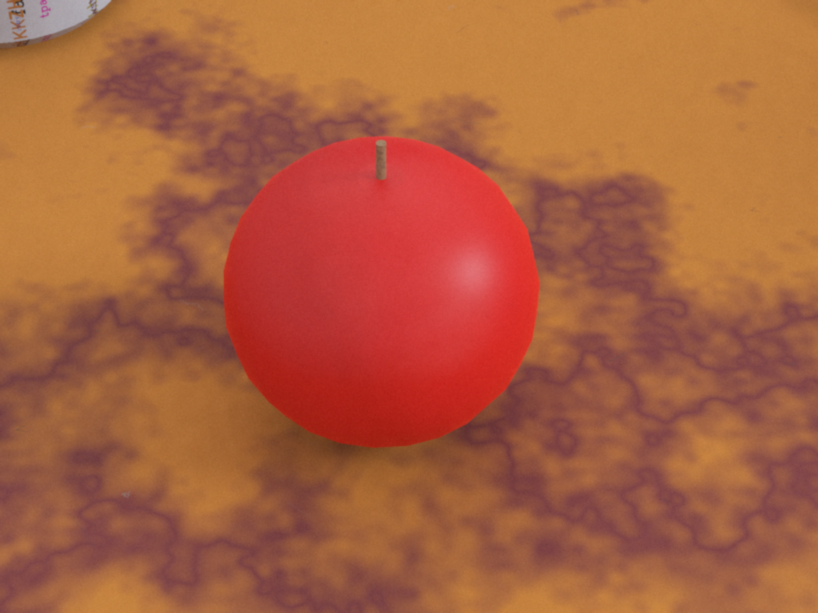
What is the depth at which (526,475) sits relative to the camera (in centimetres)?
40.5

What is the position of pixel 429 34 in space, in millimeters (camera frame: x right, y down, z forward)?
(7, -98, 559)

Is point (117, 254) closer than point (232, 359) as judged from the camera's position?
No

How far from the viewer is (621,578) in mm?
381

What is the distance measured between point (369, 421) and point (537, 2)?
251mm

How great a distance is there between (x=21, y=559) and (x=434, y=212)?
13.3 cm

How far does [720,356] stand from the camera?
17.27 inches

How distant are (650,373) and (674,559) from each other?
6.5 cm

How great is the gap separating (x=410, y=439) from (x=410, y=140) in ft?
0.25

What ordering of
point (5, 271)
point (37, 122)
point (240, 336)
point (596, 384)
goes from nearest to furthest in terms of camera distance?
point (240, 336), point (596, 384), point (5, 271), point (37, 122)

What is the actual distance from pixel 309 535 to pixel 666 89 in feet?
0.75

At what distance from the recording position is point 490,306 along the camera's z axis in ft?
1.22

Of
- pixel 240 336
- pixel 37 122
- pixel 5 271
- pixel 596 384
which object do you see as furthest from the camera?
pixel 37 122

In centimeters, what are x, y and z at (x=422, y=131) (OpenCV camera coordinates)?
(0.4, -5.8, 51.6)

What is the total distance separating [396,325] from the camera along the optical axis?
36.2 centimetres

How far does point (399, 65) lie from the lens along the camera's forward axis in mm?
545

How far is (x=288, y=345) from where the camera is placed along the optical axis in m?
0.37

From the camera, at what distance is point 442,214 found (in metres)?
0.37

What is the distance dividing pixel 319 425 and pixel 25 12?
229 millimetres

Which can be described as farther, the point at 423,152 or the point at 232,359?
the point at 232,359

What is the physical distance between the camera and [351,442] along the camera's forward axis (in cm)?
39.1

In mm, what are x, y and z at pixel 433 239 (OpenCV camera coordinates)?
(6, -16, 366)
